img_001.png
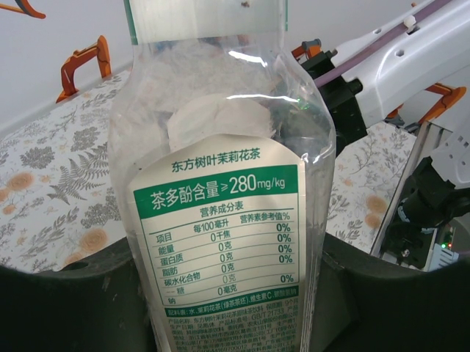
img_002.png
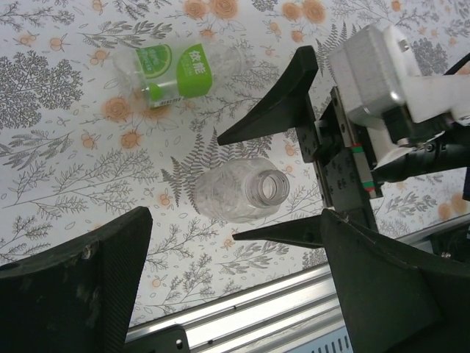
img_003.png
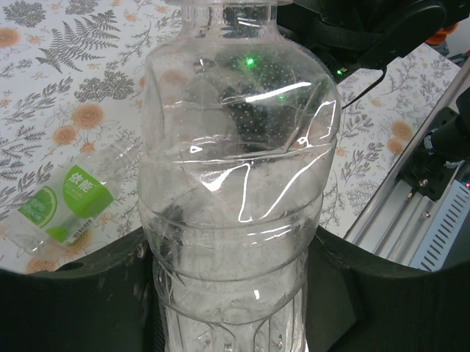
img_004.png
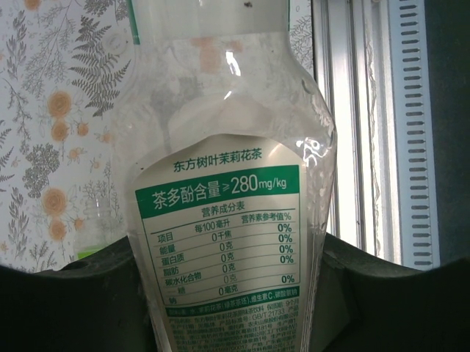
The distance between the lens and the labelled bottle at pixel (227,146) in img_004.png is 0.07 m.
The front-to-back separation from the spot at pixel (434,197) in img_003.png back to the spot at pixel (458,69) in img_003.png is 0.15 m.
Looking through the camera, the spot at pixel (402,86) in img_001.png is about 0.22 m away.
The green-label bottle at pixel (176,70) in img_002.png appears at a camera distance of 0.31 m.
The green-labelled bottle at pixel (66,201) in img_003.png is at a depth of 0.30 m.
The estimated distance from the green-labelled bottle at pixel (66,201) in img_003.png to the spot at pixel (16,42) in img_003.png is 0.31 m.
